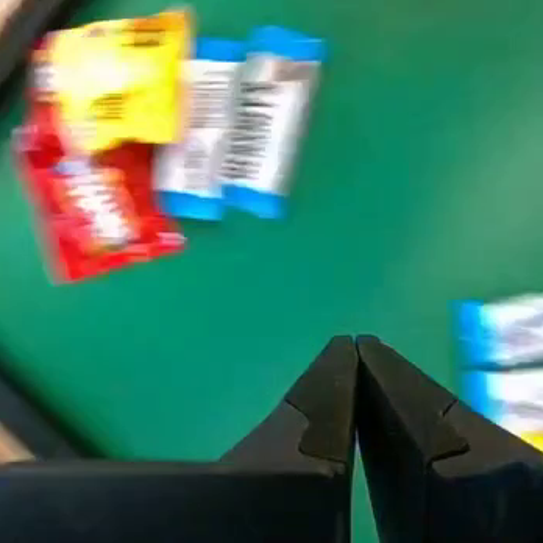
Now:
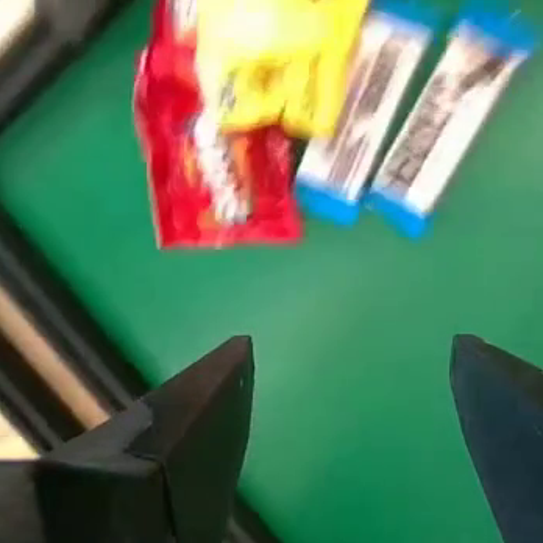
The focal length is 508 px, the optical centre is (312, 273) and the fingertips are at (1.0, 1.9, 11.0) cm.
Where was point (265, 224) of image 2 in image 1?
[146, 241]
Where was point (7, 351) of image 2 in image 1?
out of view
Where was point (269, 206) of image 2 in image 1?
[145, 225]
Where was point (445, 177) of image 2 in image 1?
[286, 166]
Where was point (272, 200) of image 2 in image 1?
[147, 219]
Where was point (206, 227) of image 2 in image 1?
[94, 253]
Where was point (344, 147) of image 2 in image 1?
[191, 155]
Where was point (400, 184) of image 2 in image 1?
[248, 179]
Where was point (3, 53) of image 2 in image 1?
out of view
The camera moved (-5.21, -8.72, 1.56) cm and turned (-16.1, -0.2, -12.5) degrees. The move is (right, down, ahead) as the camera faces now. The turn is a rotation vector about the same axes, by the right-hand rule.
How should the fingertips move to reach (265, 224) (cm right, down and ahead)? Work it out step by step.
Same point in image 1: (146, 241)
Lens distortion: small
With the camera's turn undone = (146, 241) rotated by (16.1, 0.2, 12.5) degrees = (164, 54)
Parallax in y = 54 - 224 = -170 px
Pixels from centre = 54 - 273 = -219 px
Depth = (focal length × move down - pixels from centre × move ahead) / parallax = (508 × (-8.72) - (-219) × 1.56) / (-170) = (-4429.76 - (-341.64)) / (-170) = -4088.12 / (-170) = 24.0 cm
Right of the camera = (x - centre x) × depth / focal length = (265 - 312) × 24.0 / 508 = -2.2 cm
Down from the camera = (y - centre y) × depth / focal length = (224 - 273) × 24.0 / 508 = -2.3 cm
From the fingertips = (right, down, depth) - fingertips = (-2.2, -2.3, 24.0) - (1.0, 1.9, 11.0) = (-3.2, -4.2, 13.0) cm
Would the fingertips close on that exact spot? no
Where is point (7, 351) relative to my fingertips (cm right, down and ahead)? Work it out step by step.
Same point in image 1: out of view, so can't triangulate
Depth ≈ 27.3 cm
Right of the camera ≈ -16.6 cm
Down from the camera ≈ 4.3 cm
From the fingertips = (right, down, depth) - fingertips = (-16.6, 4.3, 27.3) - (1.0, 1.9, 11.0) = (-17.6, 2.4, 16.3) cm
Would the fingertips close on that exact spot? no
